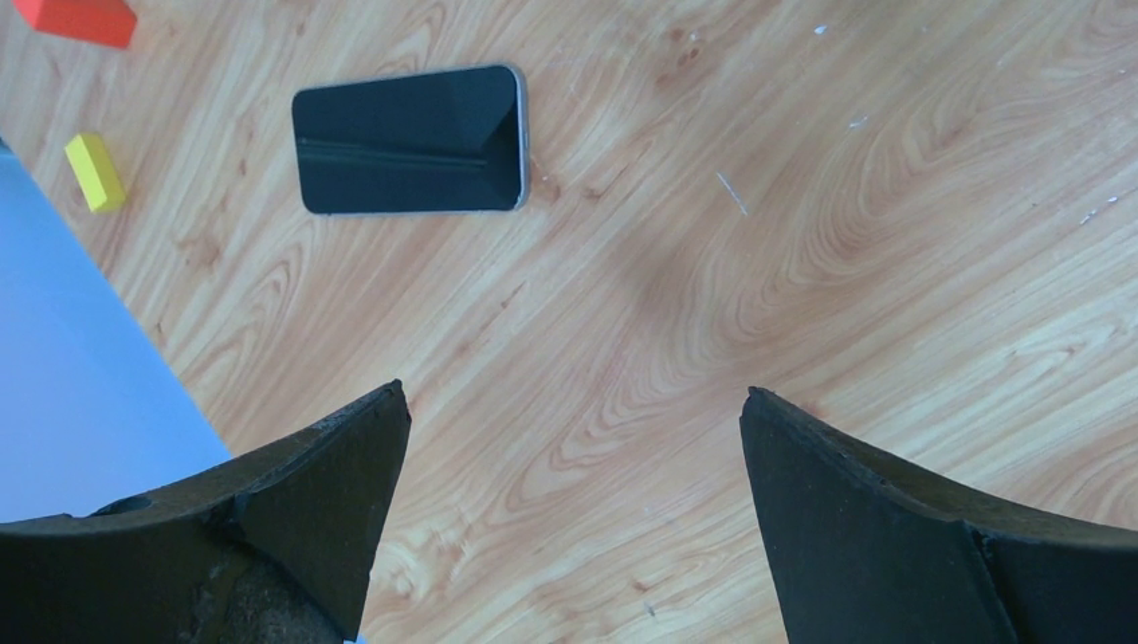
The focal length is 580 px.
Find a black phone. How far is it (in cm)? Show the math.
Pixel: (407, 141)
Opposite edges: (406, 76), (416, 212)
Span in pixels = √((416 − 406)² + (212 − 76)²) = 136 px
Physical span ≈ 6.9 cm
Distance = focal length × physical span / span in pixels = 580 × 6.9 / 136 = 29.4 cm
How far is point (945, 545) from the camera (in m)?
0.07
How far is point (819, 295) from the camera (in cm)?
24.9
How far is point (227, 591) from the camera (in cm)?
7.1
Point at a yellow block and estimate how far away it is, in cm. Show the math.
Pixel: (94, 171)
Opposite edges: (78, 133), (113, 211)
Span in pixels = √((113 − 78)² + (211 − 133)²) = 85 px
Physical span ≈ 5.7 cm
Distance = focal length × physical span / span in pixels = 580 × 5.7 / 85 = 38.9 cm
